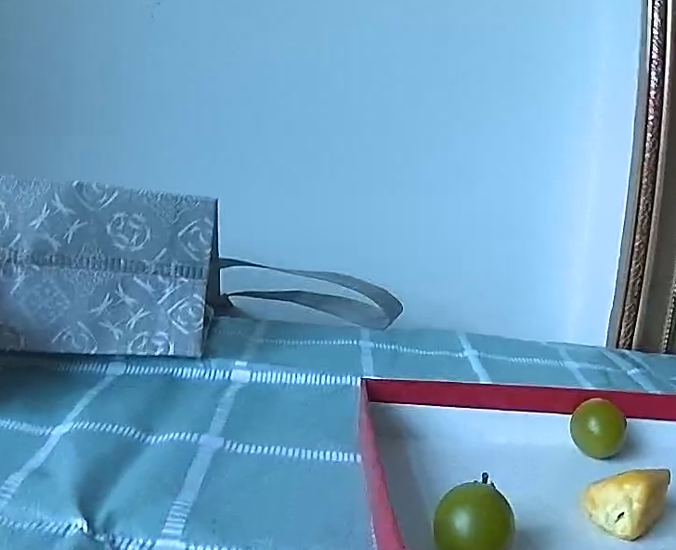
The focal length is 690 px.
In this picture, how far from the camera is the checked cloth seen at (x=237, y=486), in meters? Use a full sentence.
The camera sees the checked cloth seen at (x=237, y=486) at a depth of 0.320m.
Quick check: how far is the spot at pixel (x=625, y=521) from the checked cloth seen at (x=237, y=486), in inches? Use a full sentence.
The direct distance between the spot at pixel (x=625, y=521) and the checked cloth seen at (x=237, y=486) works out to 7.3in.
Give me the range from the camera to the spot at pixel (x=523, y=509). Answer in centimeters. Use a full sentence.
In camera coordinates, the spot at pixel (x=523, y=509) has a depth of 31.5cm.
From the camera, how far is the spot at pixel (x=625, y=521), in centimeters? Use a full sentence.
The spot at pixel (x=625, y=521) appears at a camera distance of 28.6cm.
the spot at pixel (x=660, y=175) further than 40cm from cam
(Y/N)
Y
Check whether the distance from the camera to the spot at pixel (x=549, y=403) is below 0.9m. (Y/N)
Y
